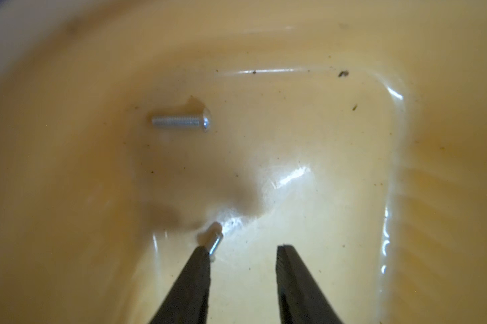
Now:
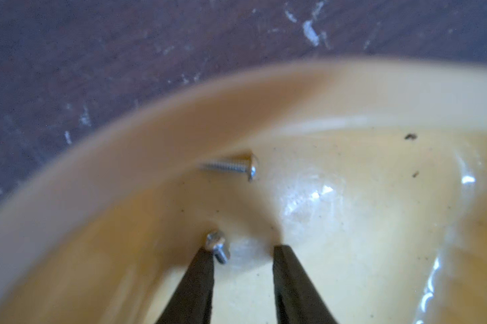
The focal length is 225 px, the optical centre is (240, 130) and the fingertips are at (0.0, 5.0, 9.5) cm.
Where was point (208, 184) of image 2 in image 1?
[171, 144]
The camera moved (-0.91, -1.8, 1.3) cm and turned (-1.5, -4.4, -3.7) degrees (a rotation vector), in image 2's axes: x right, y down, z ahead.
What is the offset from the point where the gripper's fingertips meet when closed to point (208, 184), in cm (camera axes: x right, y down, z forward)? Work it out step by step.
Same point in image 1: (171, 144)
Lens distortion: small
Corrected for the turn = (171, 144) rotated by (1.5, 4.4, 3.7) degrees = (189, 134)
Parallax in y = 134 - 184 = -50 px
Pixels from centre = 134 - 130 = 4 px
Depth = (focal length · move down - pixels from centre · move ahead) / parallax = (225 · (-1.8) - 4 · 1.3) / (-50) = (-405 - 5.2) / (-50) = -410.2 / (-50) = 8.2 cm
Right of the camera = (x - centre x) · depth / focal length = (208 - 240) · 8.2 / 225 = -1.2 cm
Down from the camera = (y - centre y) · depth / focal length = (184 - 130) · 8.2 / 225 = 2.0 cm
From the fingertips = (right, down, depth) - fingertips = (-1.2, 2.0, 8.2) - (0.0, 5.0, 9.5) = (-1.2, -3.0, -1.3) cm
Is that point where the fingertips would close? no
